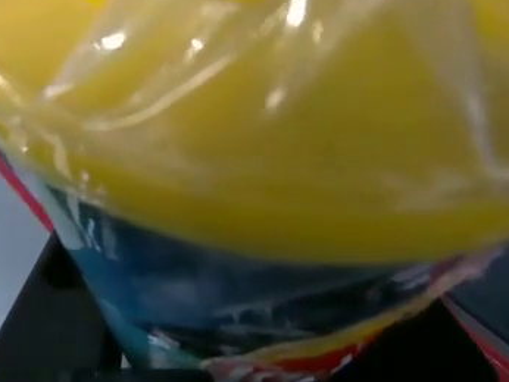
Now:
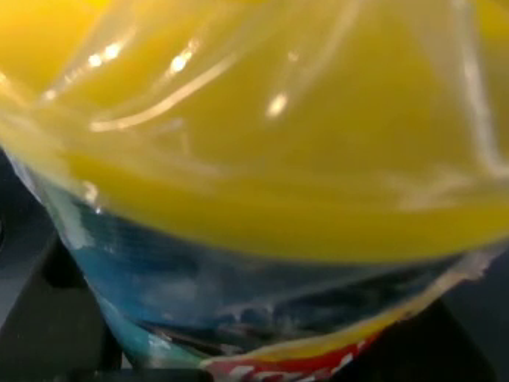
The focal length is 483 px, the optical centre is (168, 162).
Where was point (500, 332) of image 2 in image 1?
out of view
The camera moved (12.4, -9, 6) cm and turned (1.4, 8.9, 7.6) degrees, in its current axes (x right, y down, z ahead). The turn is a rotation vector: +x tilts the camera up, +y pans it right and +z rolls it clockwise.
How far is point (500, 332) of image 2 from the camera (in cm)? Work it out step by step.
Match in image 1: out of view, so can't triangulate
Depth ≈ 25.3 cm
